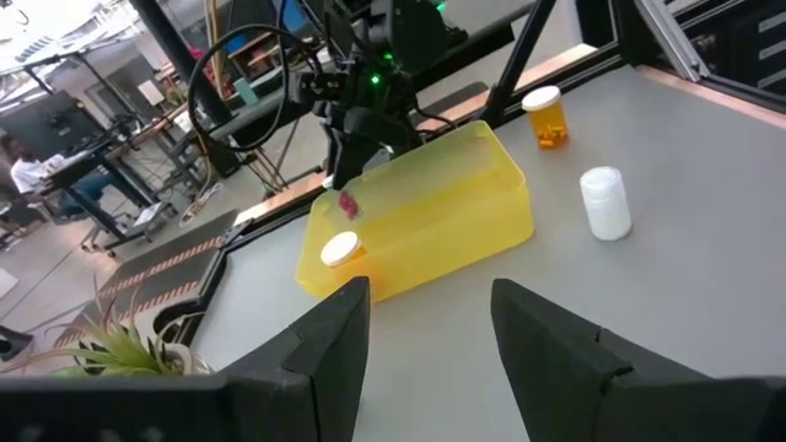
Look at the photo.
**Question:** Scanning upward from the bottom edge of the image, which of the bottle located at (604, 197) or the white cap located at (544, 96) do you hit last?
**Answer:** the white cap

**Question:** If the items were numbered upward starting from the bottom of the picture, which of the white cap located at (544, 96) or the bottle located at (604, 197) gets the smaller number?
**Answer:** the bottle

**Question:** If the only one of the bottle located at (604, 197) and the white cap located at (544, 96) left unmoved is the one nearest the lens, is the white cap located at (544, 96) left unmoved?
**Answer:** no

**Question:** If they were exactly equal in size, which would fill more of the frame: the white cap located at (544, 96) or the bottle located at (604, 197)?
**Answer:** the bottle

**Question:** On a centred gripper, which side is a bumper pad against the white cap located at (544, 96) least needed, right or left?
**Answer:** left

